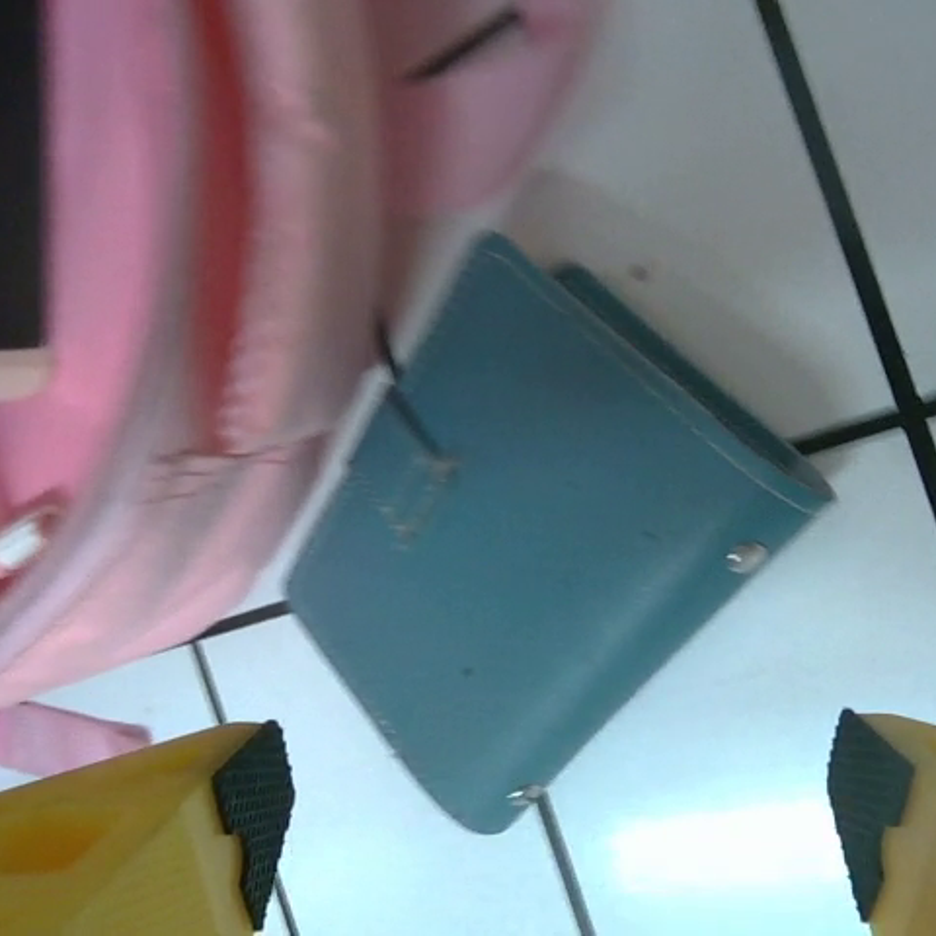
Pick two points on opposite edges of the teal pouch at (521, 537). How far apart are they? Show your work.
Real size ≈ 7.8 cm
Opposite edges: (382, 404), (659, 668)
Apparent size = √((659 − 382)² + (668 − 404)²) = 383 px
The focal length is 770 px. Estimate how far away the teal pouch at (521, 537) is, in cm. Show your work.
Distance from the camera = focal length × real size / apparent size = 770 × 7.8 / 383 = 15.7 cm
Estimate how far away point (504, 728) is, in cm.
15.9
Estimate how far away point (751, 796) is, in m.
0.155
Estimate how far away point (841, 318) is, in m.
0.135
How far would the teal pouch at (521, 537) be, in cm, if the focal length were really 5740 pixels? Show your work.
Distance from the camera = focal length × real size / apparent size = 5740 × 7.8 / 383 = 116.9 cm
